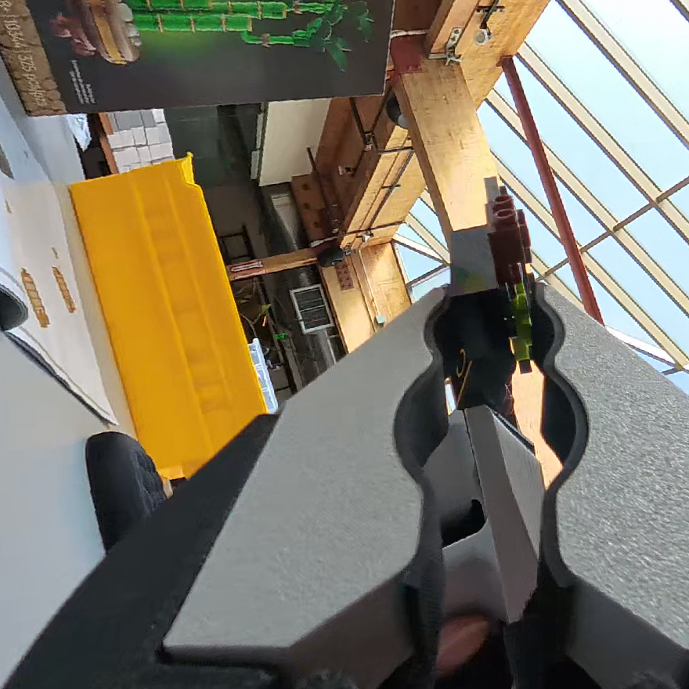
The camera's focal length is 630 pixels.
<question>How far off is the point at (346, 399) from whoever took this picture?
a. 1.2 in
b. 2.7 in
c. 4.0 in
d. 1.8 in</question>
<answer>c</answer>
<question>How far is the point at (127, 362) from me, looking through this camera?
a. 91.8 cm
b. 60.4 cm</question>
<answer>b</answer>
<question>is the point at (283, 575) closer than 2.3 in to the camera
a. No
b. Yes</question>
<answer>a</answer>
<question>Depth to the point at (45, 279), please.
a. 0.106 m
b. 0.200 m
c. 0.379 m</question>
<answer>c</answer>
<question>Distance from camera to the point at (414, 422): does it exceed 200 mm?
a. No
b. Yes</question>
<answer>a</answer>
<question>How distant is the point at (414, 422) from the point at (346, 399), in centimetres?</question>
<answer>1.1 cm</answer>
